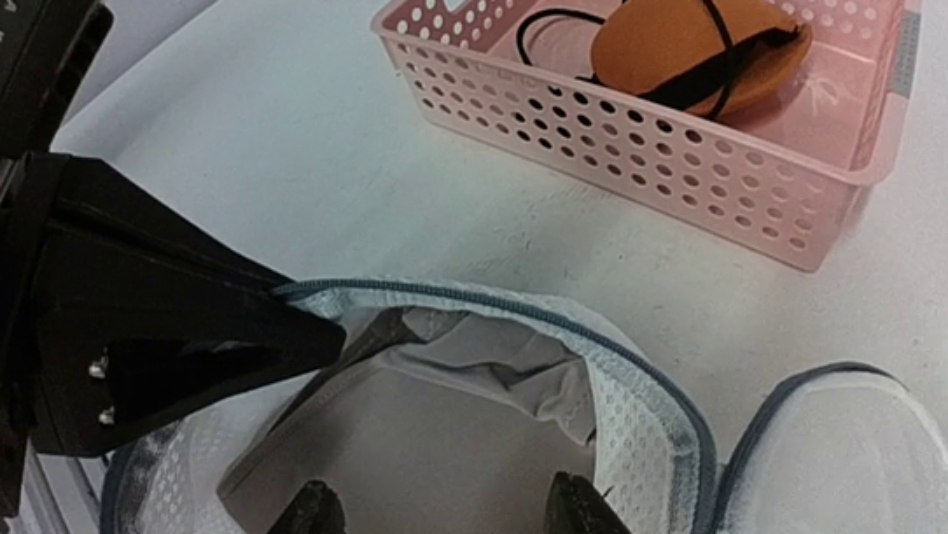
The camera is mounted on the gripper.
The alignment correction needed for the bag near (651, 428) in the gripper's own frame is 56 millimetres to the right and 32 millimetres down.
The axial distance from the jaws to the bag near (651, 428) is 45 millimetres.
